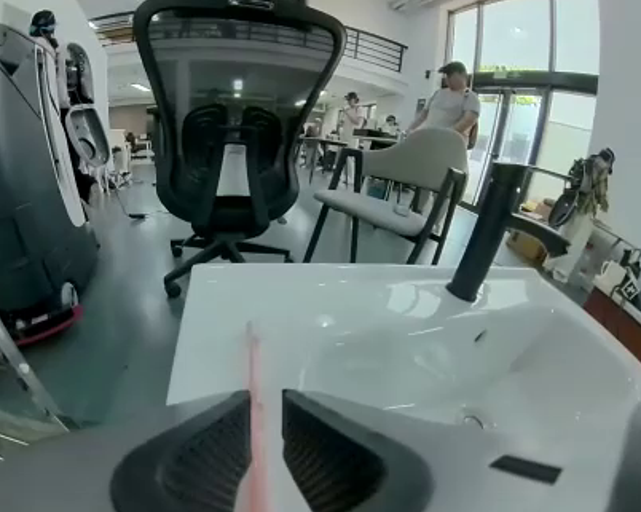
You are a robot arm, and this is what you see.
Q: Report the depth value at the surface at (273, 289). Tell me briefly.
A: About 24.0 centimeters.
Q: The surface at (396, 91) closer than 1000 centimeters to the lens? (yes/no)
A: yes
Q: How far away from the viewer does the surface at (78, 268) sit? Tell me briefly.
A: Somewhere near 66.5 centimeters.
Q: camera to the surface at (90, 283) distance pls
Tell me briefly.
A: 73.8 centimeters or so.
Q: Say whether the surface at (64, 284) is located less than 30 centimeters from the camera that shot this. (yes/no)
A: no
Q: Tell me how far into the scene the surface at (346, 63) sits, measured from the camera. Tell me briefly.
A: Somewhere near 451.2 centimeters.
